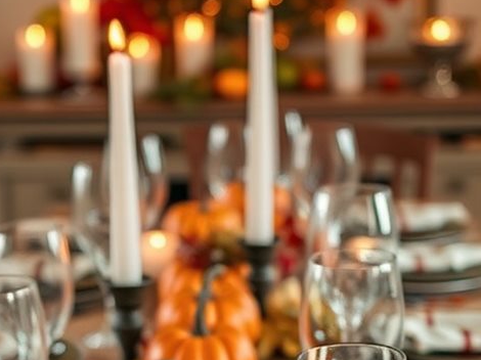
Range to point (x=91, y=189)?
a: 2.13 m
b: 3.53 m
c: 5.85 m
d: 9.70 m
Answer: a
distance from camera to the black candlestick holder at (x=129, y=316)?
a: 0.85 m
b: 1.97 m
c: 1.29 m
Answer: b
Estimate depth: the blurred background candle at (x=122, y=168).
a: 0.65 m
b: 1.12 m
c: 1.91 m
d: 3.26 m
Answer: c
